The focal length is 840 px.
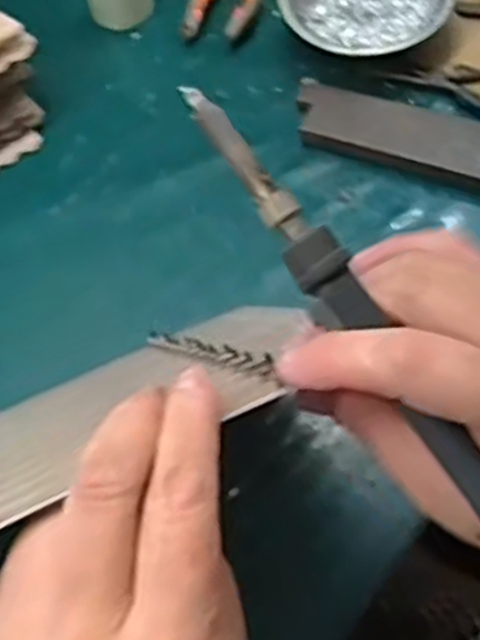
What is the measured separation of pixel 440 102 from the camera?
0.587 meters

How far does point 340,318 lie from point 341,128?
0.331 metres

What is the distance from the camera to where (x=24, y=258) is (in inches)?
21.92

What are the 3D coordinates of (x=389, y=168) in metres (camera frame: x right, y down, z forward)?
(0.102, -0.104, 0.556)

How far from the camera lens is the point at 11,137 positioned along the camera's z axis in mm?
592

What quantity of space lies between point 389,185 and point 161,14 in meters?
0.249

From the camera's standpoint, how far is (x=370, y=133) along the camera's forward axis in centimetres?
55.9

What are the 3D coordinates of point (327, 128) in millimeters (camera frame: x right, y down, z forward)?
(61, -135, 569)

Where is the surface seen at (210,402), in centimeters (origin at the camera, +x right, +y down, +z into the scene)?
(-0.8, 2.3, 26.2)

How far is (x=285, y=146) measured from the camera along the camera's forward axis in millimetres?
582

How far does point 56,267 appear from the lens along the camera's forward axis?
0.552 metres

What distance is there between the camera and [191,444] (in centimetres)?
25.0

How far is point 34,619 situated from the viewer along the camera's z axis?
0.239 metres

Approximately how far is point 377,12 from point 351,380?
0.450 metres

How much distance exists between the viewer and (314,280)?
0.267 metres

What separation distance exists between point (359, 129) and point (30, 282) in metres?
0.239
